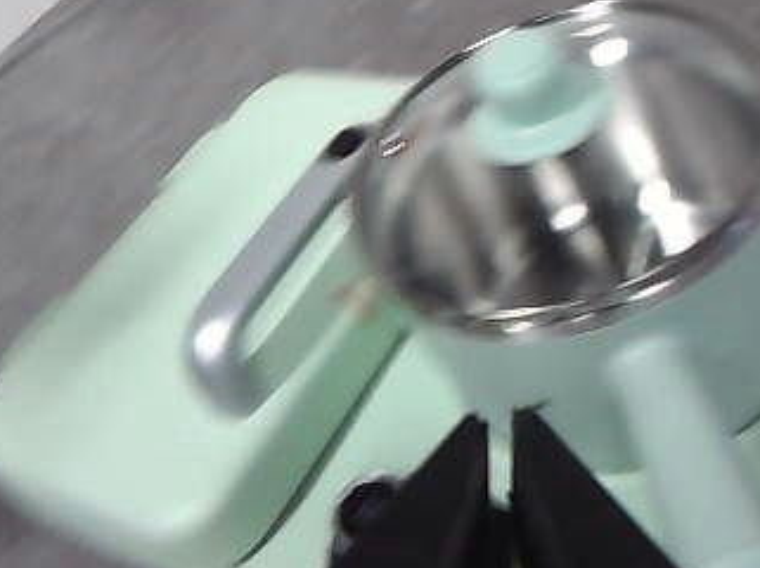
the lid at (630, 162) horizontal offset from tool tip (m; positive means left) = -0.049
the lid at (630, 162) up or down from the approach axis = down
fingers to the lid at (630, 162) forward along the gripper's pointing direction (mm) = 259
